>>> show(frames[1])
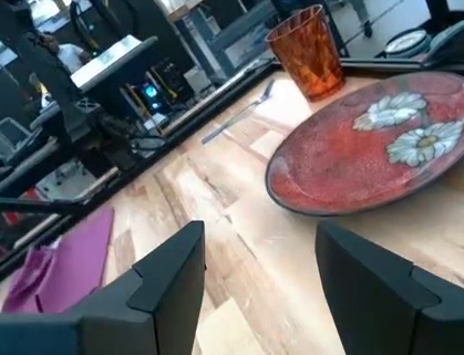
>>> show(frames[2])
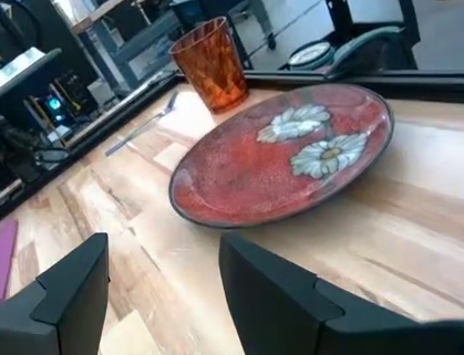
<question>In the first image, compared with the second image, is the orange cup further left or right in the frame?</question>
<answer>right</answer>
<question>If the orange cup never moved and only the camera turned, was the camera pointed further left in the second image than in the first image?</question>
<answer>no</answer>
